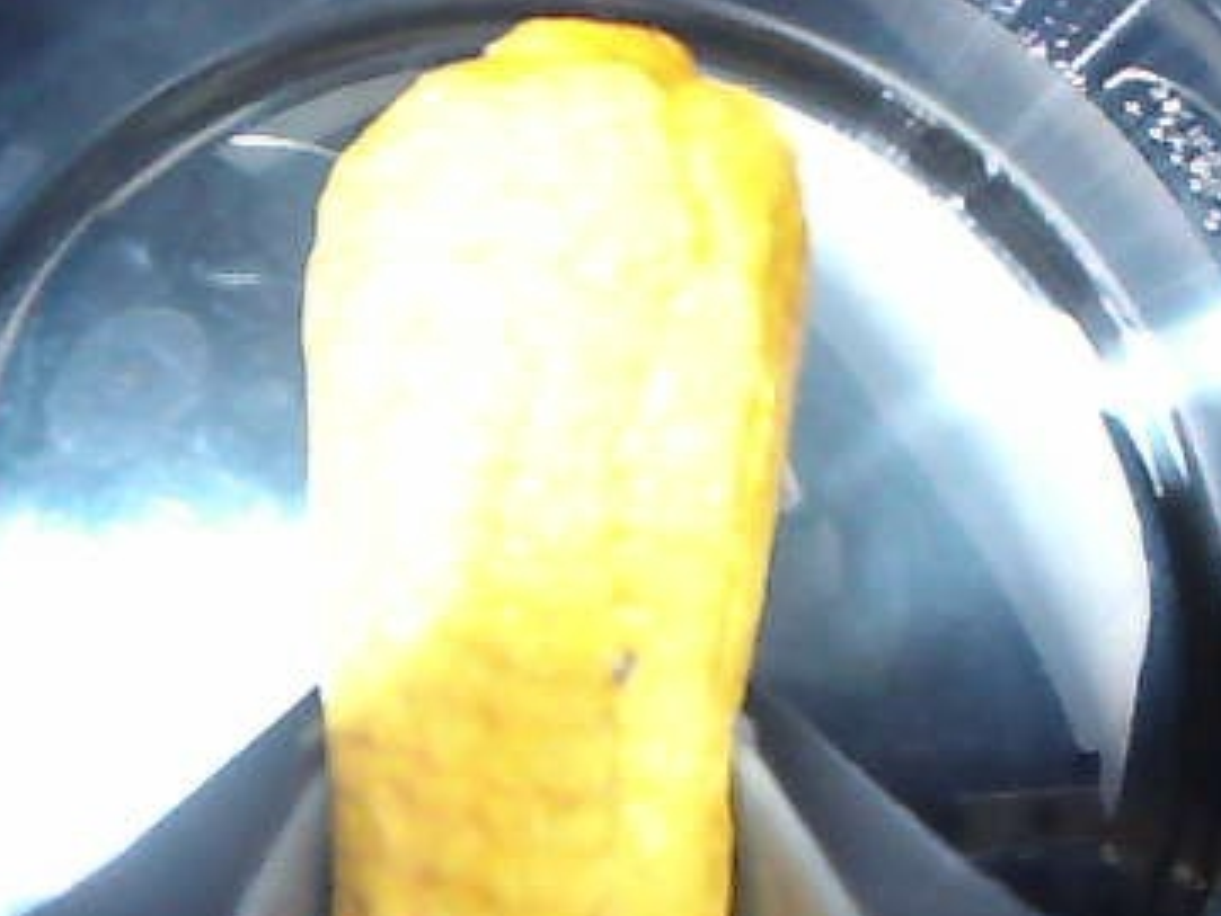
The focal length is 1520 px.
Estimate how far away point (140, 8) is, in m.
0.153
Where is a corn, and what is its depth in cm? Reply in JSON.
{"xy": [556, 596], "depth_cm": 10.7}
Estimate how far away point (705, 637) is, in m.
0.110
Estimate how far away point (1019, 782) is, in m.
0.175
